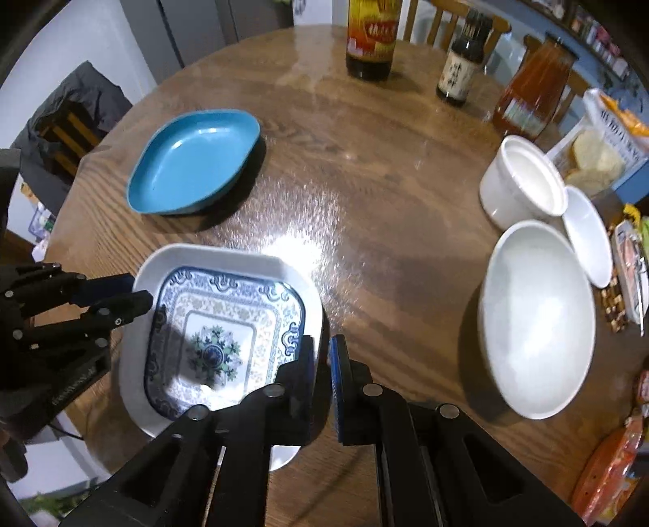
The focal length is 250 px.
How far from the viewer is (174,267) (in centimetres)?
17.5

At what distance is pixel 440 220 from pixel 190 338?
22.4 centimetres

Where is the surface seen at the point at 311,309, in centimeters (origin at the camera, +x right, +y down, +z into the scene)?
(-0.7, 2.1, 16.3)

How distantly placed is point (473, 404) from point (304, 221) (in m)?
0.200

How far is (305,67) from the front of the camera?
268 mm

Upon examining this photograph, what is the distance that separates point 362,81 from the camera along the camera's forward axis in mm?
256

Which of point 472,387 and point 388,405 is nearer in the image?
point 388,405

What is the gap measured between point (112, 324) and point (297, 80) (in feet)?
1.114

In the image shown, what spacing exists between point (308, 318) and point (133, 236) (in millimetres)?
194

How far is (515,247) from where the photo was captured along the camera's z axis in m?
0.144

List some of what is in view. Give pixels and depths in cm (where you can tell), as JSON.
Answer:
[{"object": "large white bowl", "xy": [535, 316], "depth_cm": 15.9}, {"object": "round wooden table", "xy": [385, 170], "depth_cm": 20.9}, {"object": "small white dish", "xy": [588, 239]}, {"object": "white pot", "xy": [523, 182]}, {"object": "blue plate", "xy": [190, 161], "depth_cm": 21.2}]

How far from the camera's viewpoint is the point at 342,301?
6.95 inches

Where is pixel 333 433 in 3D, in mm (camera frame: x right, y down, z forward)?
(8, 110, 151)

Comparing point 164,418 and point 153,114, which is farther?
point 153,114

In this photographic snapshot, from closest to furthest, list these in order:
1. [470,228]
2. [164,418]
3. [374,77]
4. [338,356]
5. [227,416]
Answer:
[227,416]
[338,356]
[164,418]
[470,228]
[374,77]

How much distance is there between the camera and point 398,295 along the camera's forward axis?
17.7cm

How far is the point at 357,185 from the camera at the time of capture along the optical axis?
20.4 centimetres

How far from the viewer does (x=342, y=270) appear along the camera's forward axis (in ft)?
0.599
